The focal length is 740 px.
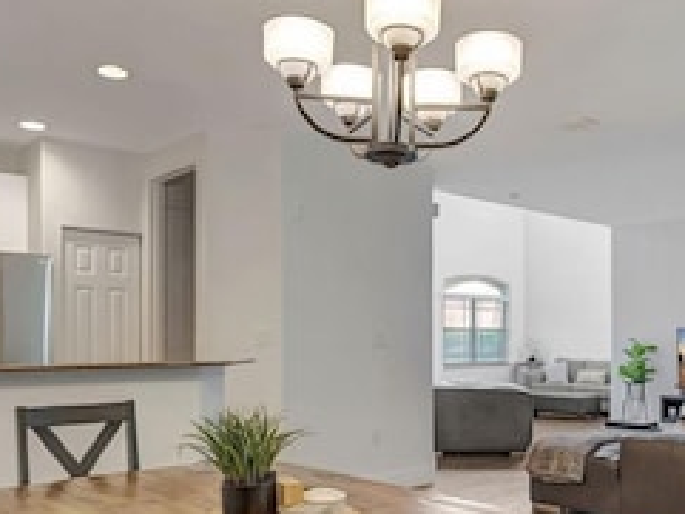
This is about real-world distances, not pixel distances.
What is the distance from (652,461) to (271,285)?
2601 mm

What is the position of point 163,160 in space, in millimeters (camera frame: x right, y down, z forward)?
(-1282, -679, 5715)

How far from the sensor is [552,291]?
11.4 metres

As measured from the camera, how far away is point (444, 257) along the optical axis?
1110 cm

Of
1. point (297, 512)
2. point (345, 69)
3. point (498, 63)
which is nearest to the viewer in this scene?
point (297, 512)

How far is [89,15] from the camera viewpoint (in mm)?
3419

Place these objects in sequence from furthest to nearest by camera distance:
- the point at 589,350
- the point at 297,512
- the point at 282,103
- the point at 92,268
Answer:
the point at 589,350 → the point at 92,268 → the point at 282,103 → the point at 297,512

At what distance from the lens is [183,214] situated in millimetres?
6097

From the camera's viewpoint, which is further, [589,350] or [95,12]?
[589,350]

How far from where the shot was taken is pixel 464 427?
644 cm

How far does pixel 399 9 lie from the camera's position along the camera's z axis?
1858 mm

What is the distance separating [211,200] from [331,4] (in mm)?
2281

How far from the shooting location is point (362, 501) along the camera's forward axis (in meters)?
1.82

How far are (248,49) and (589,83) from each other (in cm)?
180

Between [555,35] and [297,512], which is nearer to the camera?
[297,512]

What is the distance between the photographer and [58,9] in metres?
3.38

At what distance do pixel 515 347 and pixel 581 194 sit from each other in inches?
188

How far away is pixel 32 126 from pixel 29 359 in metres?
1.52

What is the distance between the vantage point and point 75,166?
18.3 feet

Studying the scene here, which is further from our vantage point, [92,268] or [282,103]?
[92,268]

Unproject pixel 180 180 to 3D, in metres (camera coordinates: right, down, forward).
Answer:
(-1.22, -0.56, 5.99)

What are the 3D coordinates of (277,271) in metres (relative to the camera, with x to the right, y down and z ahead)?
(-0.40, 0.12, 4.87)

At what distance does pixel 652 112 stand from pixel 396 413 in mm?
2696
